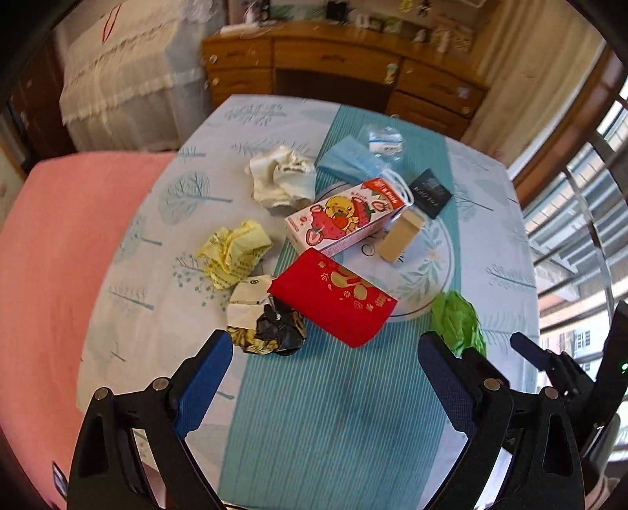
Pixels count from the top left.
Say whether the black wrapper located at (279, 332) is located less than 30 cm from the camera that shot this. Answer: Yep.
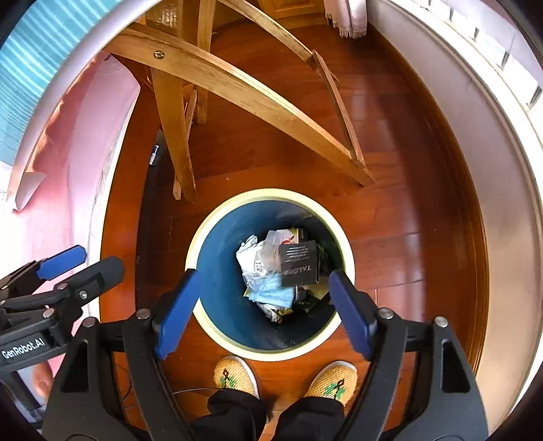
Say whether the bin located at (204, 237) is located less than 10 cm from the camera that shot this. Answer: Nope.
